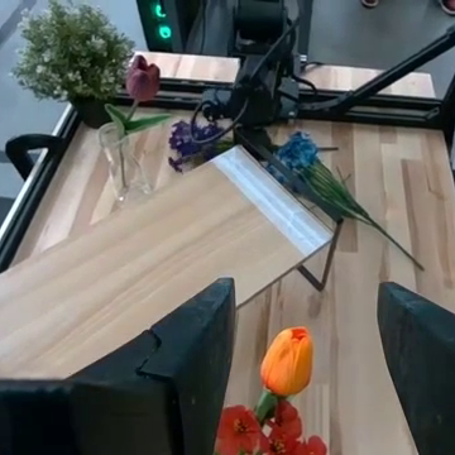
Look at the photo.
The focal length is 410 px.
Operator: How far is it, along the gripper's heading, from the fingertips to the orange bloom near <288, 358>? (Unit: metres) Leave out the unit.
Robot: 0.146
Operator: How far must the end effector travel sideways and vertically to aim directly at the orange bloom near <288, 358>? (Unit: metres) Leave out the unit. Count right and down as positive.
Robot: (-0.001, 0.129)
